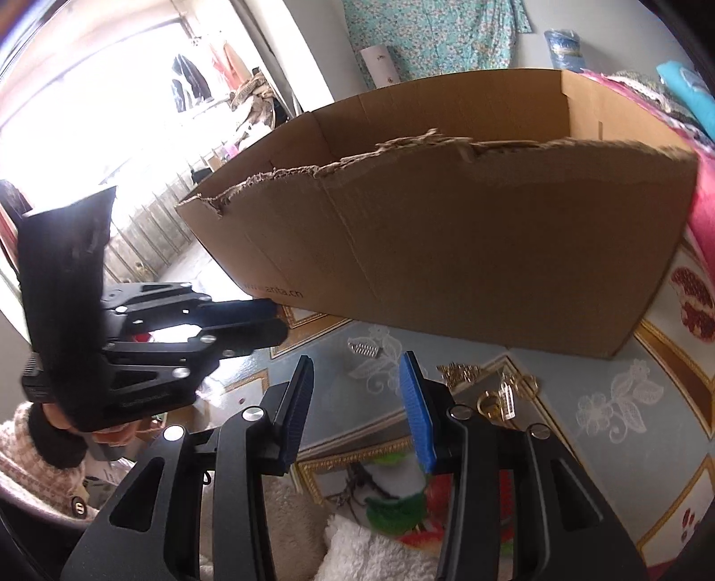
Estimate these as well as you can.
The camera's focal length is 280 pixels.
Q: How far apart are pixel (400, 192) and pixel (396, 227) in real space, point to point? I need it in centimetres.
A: 1.7 cm
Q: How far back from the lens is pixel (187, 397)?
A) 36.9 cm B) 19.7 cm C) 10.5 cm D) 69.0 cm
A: C
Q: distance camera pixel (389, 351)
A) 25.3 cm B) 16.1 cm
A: B
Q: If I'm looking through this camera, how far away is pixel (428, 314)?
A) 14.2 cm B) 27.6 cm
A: A
